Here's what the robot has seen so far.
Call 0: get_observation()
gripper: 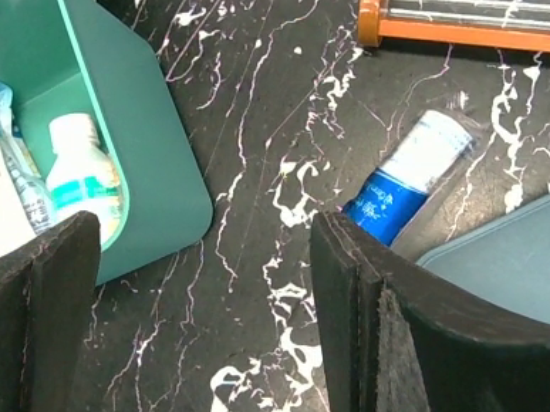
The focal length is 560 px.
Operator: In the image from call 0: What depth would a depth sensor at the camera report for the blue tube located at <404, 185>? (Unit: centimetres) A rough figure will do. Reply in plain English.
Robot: The z-distance from the camera to the blue tube located at <404, 185> is 30 centimetres.
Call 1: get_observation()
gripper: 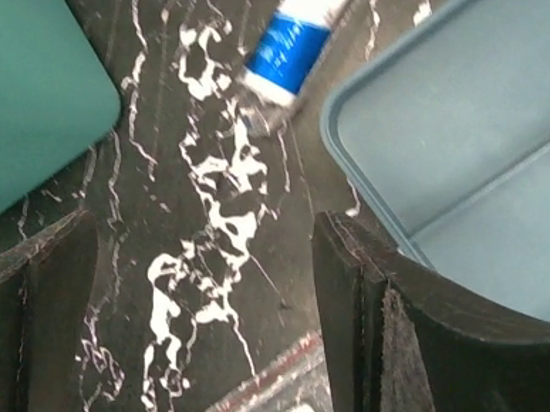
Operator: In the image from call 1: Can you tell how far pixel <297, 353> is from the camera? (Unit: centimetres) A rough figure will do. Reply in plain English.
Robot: The scene depth at pixel <297, 353> is 31 centimetres.
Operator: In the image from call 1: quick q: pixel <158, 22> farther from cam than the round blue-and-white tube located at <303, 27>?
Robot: Yep
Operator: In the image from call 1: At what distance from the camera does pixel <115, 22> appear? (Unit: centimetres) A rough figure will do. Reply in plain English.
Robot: Looking through the camera, pixel <115, 22> is about 32 centimetres away.
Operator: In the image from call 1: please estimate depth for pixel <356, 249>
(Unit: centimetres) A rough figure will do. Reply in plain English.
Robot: The distance between the camera and pixel <356, 249> comes out to 11 centimetres.
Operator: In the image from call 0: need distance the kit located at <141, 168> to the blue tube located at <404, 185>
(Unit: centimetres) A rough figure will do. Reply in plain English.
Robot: The kit located at <141, 168> and the blue tube located at <404, 185> sit about 14 centimetres from each other.
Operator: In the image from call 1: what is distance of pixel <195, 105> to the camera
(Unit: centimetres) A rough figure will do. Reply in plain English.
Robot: Relative to the camera, pixel <195, 105> sits at a depth of 31 centimetres.
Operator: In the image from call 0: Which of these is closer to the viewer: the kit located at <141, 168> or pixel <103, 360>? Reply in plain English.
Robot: Comparing the kit located at <141, 168> and pixel <103, 360>, the smaller distance from the camera belongs to the kit located at <141, 168>.
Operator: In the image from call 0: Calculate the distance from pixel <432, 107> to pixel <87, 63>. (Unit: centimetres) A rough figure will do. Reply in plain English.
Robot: The direct distance between pixel <432, 107> and pixel <87, 63> works out to 19 centimetres.
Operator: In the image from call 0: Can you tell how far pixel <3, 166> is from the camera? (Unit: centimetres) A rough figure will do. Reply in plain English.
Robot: In camera coordinates, pixel <3, 166> has a depth of 35 centimetres.
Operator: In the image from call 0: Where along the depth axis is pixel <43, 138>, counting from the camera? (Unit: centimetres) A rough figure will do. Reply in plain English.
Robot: From the lens, pixel <43, 138> is about 38 centimetres away.
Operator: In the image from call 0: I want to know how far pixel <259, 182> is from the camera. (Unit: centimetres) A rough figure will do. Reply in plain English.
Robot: The distance between the camera and pixel <259, 182> comes out to 35 centimetres.
